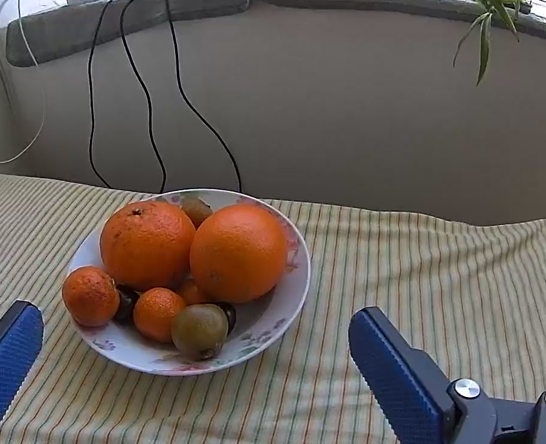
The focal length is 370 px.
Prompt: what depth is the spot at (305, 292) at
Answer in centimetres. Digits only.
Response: 23.9

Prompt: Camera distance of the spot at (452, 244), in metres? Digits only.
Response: 0.304

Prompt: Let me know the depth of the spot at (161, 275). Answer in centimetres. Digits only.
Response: 24.2

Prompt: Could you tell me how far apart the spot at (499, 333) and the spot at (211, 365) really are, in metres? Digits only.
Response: 0.217

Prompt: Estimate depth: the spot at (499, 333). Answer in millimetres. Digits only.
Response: 241

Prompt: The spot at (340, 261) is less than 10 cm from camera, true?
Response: no

